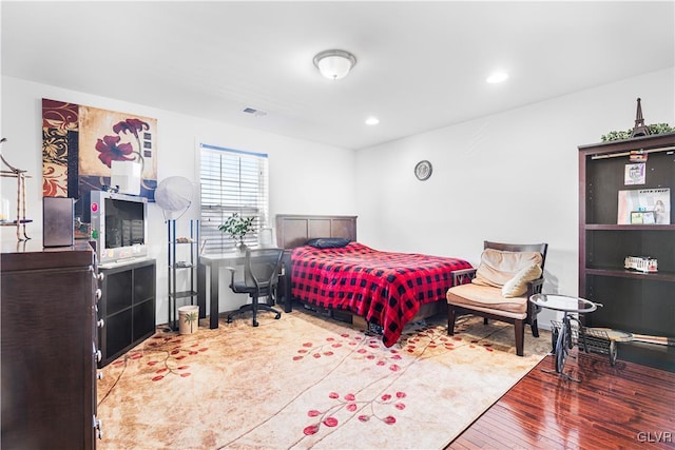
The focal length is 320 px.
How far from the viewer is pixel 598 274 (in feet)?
9.32

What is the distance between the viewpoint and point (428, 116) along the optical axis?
13.4 ft

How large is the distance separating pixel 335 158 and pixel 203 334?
3.55 m

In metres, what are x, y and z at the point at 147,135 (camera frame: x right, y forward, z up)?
(-2.18, 3.67, 1.03)

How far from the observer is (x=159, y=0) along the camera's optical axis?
1.93 metres

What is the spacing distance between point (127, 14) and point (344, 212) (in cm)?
415

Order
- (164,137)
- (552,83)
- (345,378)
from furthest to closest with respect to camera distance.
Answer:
1. (164,137)
2. (552,83)
3. (345,378)

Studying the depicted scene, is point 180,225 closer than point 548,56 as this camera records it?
No

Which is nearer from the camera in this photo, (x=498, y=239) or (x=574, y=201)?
(x=574, y=201)

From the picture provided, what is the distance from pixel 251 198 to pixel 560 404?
4.00m

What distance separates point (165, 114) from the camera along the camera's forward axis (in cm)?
382

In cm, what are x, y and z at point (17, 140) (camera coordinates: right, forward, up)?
(-295, 294, 78)

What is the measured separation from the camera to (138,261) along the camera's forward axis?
3.08 meters

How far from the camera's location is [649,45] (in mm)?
2488

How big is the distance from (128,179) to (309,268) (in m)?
2.17

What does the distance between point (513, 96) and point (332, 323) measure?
10.6ft

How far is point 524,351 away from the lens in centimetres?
291

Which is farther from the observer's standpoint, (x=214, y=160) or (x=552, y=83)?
(x=214, y=160)

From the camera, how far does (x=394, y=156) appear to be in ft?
17.2

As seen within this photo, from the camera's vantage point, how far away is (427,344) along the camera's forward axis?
3096mm

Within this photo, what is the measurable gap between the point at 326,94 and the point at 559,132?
2.57m

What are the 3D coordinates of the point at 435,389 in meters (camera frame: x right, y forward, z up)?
(0.69, 2.25, -1.16)

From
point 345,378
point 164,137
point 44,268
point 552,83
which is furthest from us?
point 164,137
